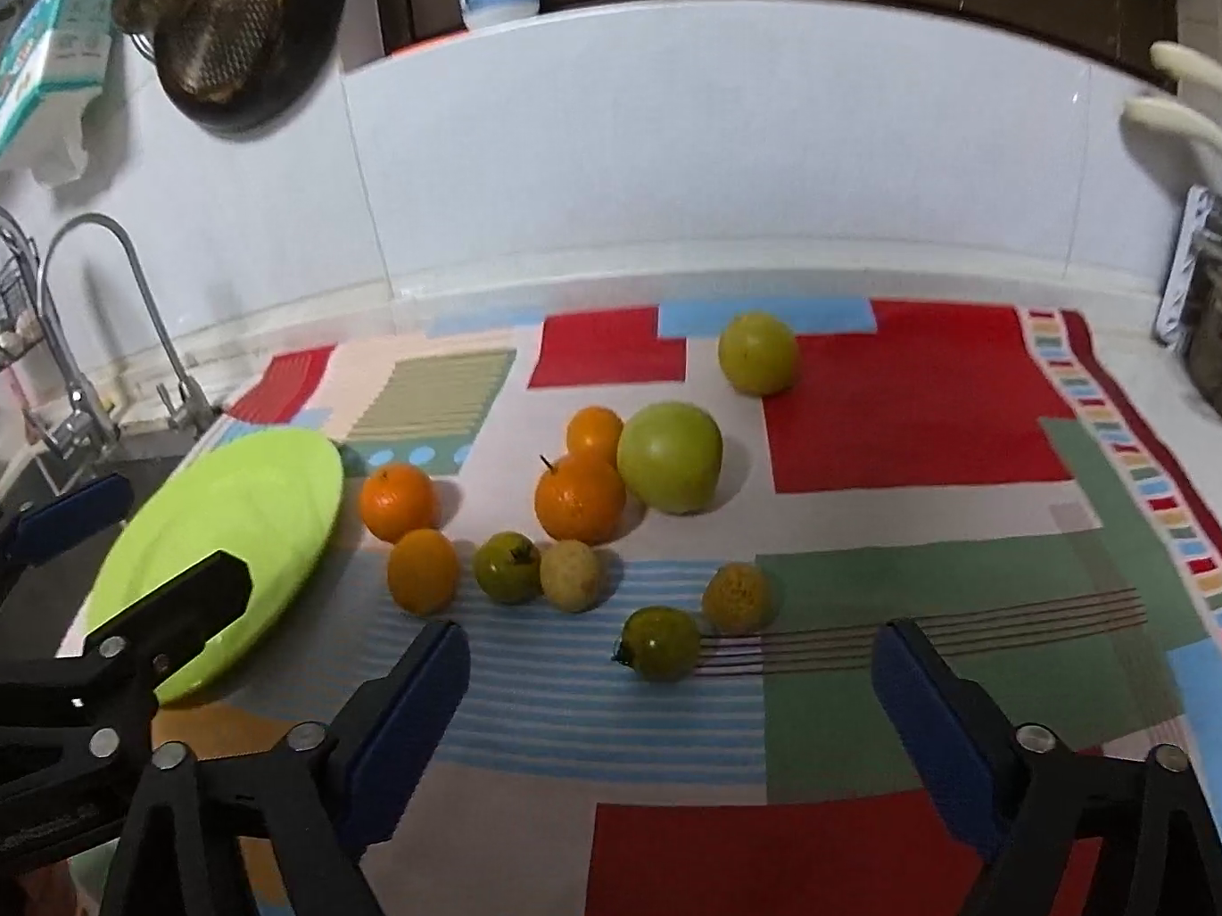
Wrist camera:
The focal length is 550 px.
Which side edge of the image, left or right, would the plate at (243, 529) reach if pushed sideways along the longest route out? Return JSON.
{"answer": "right"}
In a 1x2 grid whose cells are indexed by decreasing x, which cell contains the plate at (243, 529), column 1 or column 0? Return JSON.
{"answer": "column 1"}
